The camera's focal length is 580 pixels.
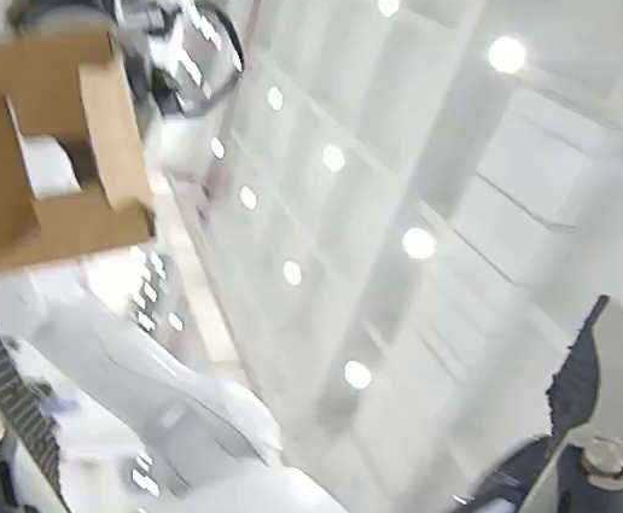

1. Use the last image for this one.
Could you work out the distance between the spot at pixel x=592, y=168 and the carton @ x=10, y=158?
Looks like 564 cm.
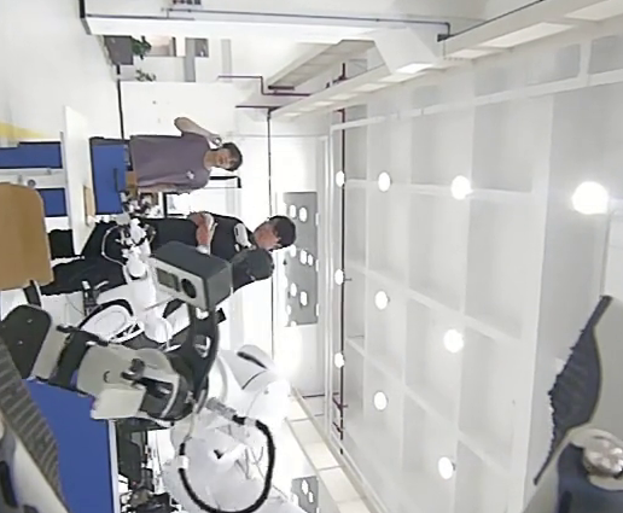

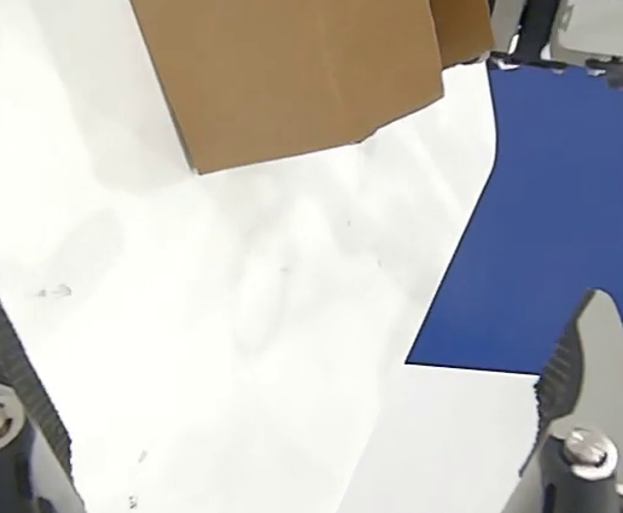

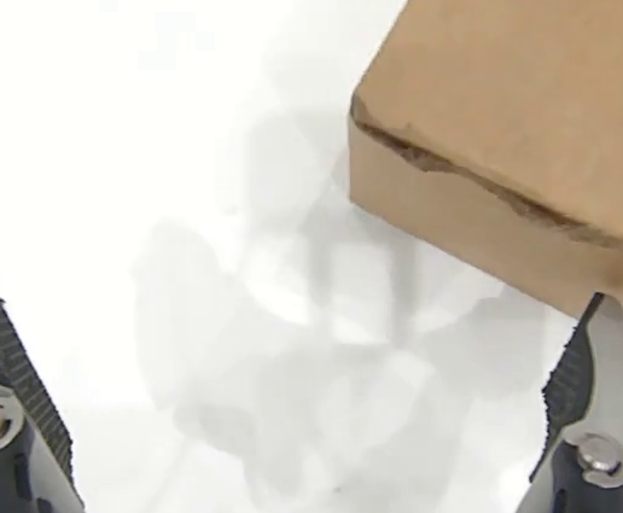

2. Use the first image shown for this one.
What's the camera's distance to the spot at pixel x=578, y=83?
About 538 cm.
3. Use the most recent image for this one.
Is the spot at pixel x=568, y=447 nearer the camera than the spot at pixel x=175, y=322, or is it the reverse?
Going with the spot at pixel x=568, y=447.
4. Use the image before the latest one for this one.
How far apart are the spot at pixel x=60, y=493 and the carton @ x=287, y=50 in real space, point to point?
Close to 17 cm.
